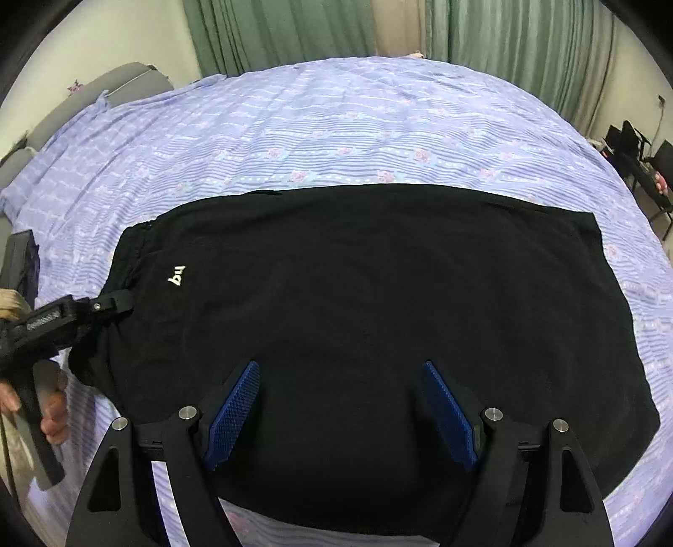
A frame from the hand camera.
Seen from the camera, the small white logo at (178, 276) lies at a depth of 17 cm.
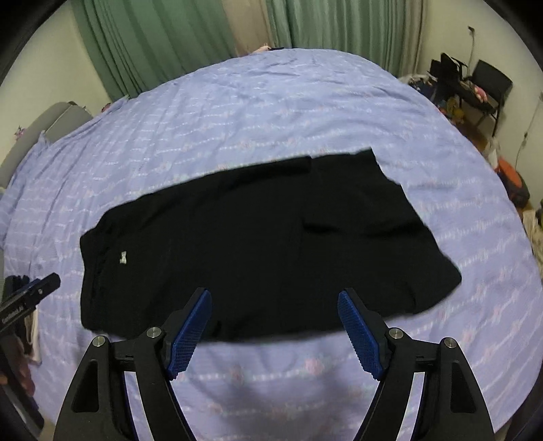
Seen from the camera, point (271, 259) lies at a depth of 22 cm.
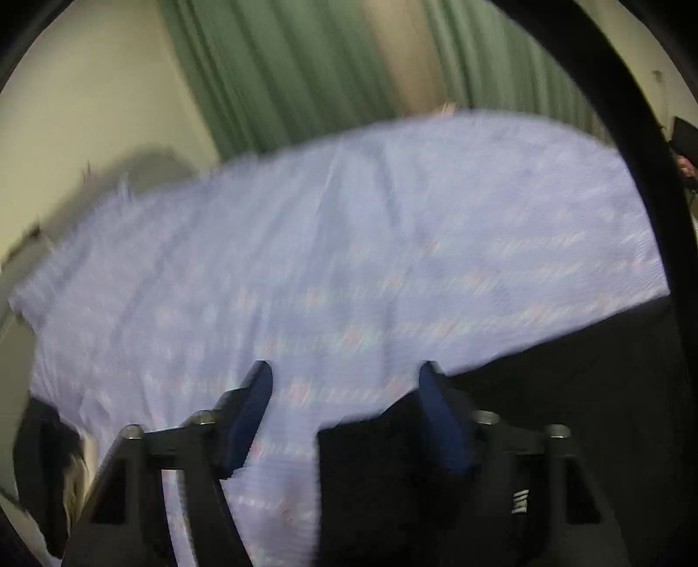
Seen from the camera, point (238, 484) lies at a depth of 17 cm.
